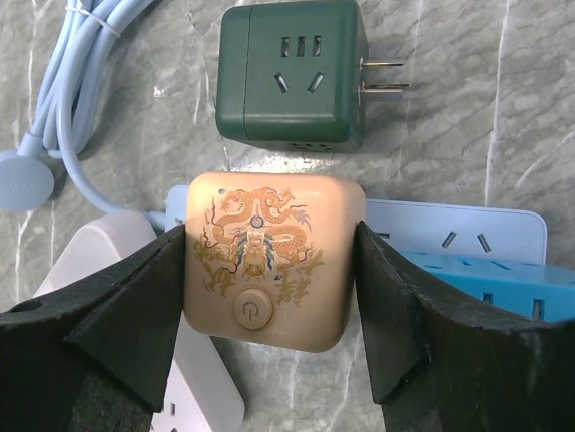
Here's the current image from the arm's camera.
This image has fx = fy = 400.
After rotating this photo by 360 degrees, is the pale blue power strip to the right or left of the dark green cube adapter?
right

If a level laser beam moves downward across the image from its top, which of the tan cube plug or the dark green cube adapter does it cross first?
the dark green cube adapter

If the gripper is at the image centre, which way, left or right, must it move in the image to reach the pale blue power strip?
right

